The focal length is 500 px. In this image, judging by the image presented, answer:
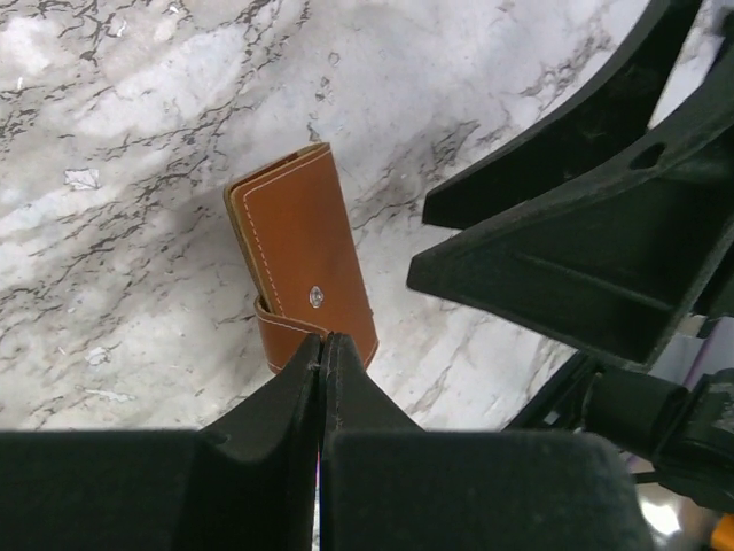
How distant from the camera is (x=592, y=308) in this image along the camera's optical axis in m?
0.163

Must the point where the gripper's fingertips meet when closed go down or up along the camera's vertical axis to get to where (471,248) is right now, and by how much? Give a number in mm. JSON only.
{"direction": "up", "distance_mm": 29}

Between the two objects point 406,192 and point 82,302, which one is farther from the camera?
point 406,192

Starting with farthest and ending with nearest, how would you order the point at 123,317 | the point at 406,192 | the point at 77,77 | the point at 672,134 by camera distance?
the point at 406,192 > the point at 123,317 > the point at 77,77 > the point at 672,134

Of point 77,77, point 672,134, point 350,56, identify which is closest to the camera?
point 672,134

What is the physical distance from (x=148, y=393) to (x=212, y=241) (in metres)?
0.070

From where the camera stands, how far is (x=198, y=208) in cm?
20.5

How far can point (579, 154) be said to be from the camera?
19.6 cm

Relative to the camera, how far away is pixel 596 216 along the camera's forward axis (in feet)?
0.487

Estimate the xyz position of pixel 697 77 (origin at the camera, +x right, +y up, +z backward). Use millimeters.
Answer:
(283, 169, -433)

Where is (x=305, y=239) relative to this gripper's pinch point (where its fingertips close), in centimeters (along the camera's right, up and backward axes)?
(-1.1, 3.4, -4.1)

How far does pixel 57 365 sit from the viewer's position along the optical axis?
18.4 centimetres

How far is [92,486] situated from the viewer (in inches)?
1.21

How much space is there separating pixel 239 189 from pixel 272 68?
0.079 meters

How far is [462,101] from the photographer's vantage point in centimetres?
28.1

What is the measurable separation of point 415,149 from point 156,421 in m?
0.184

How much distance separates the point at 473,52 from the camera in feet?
0.914

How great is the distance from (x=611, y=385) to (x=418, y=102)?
268 millimetres

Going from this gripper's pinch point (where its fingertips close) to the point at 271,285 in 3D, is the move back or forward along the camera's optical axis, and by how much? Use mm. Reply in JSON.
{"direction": "forward", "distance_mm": 26}

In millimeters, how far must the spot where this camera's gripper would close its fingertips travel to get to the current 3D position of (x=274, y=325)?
31

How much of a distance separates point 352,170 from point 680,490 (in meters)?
0.306

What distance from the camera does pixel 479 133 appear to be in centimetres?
29.4

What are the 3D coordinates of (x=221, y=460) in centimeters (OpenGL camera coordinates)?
(-1.2, -1.5, -3.9)

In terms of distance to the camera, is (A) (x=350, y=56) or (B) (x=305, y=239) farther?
(A) (x=350, y=56)

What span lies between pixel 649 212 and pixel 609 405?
0.282m

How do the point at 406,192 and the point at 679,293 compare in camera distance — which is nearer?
the point at 679,293

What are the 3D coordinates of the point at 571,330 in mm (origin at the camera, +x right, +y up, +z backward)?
(67, -18, -165)
